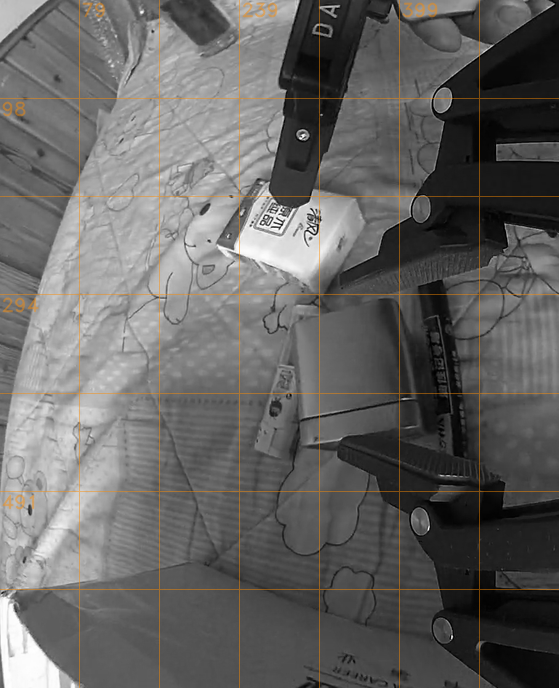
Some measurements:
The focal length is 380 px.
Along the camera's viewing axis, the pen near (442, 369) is 15.6cm out.
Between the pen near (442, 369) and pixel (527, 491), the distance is 6.9cm.
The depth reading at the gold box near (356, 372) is 14.0cm.
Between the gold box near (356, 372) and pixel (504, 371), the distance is 7.7cm.
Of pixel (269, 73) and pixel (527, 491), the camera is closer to pixel (527, 491).
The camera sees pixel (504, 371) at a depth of 15.3cm.
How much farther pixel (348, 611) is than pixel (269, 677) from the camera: 6.2cm.
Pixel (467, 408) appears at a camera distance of 15.7cm.
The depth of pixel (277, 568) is 17.1cm.
